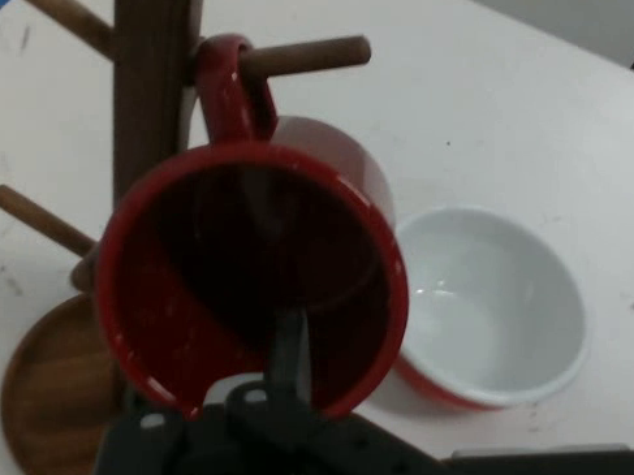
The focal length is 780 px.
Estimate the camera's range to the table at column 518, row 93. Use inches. The depth is 29.8 in.
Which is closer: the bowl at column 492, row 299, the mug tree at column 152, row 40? The closer one is the mug tree.
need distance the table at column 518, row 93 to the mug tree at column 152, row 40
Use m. Around 0.559 m, point to point.
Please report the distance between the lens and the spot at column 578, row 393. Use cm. It's about 56.2 cm away.
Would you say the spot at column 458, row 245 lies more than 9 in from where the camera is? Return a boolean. True
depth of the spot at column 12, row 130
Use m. Estimated at 0.580 m.
